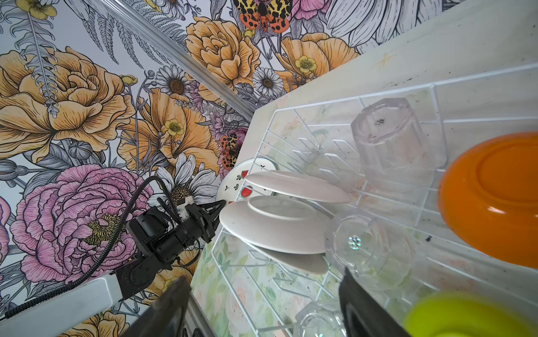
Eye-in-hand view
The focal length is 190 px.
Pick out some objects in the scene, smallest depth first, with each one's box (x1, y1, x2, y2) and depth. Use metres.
1. clear glass cup: [325, 209, 415, 291]; 0.172 m
2. clear glass cup: [293, 299, 346, 337]; 0.191 m
3. clear glass cup: [351, 98, 435, 192]; 0.220 m
4. white plate: [219, 196, 330, 254]; 0.245 m
5. white plate: [250, 244, 328, 274]; 0.251 m
6. white plate: [245, 171, 351, 203]; 0.262 m
7. white plate: [216, 158, 276, 203]; 0.713 m

